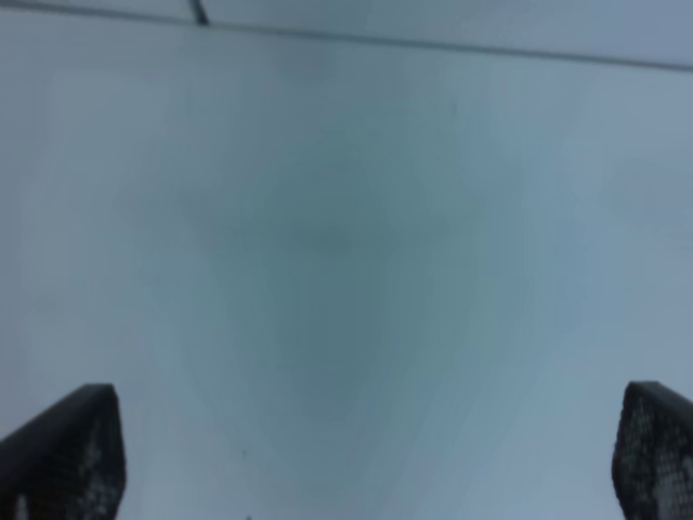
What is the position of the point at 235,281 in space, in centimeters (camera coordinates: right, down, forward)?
(-5.4, 1.0, 31.2)

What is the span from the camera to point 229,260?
12.29 inches

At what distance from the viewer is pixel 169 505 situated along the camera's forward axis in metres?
0.307

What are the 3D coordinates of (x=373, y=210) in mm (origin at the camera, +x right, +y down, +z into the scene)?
(12, -24, 316)

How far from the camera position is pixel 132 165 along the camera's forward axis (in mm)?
312

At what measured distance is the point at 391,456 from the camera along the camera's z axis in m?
0.312

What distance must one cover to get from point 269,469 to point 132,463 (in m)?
0.063

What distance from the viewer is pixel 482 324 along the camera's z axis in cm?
31.6

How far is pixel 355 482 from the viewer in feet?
1.019

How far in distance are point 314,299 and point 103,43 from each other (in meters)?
0.156

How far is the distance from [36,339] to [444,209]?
0.656 ft

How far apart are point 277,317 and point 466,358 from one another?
9.2 cm

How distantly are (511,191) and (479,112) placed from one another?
0.135 feet

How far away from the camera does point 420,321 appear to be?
315mm

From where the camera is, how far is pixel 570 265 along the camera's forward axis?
0.319 metres

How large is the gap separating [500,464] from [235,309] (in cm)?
14.6

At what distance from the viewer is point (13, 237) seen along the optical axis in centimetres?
30.8

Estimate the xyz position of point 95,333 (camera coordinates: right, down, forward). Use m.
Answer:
(-0.118, 0.034, 0.309)
